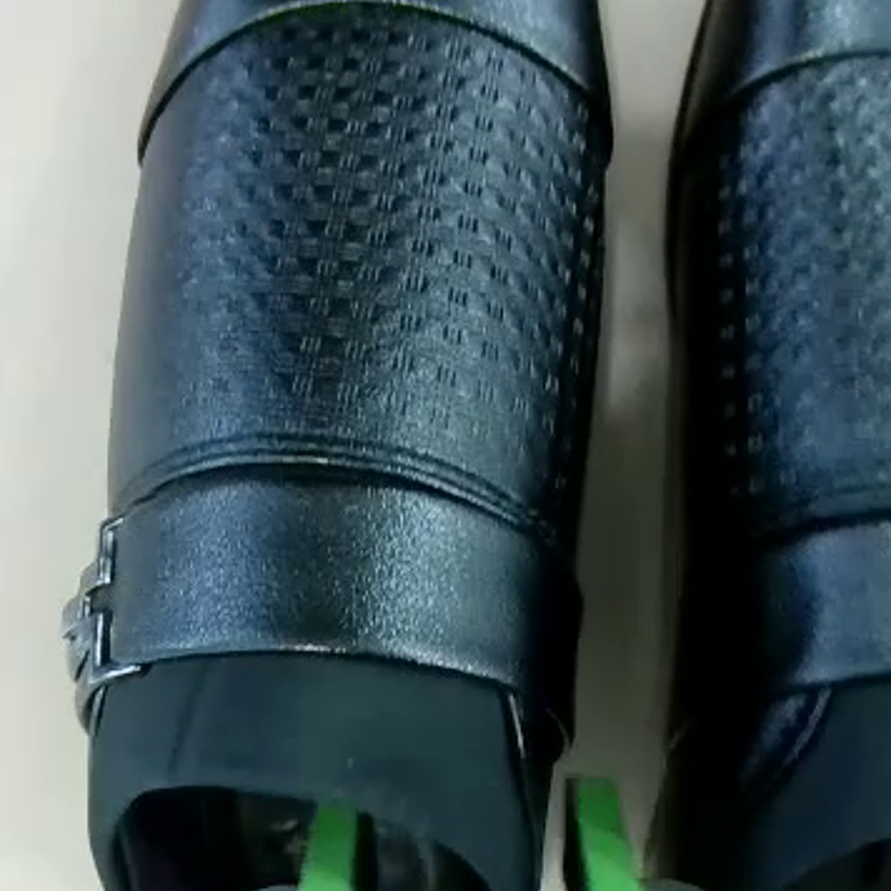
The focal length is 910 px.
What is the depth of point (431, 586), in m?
0.11
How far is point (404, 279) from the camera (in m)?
0.12
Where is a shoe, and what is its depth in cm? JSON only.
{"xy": [326, 614], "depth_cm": 10.3}
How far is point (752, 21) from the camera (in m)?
0.13
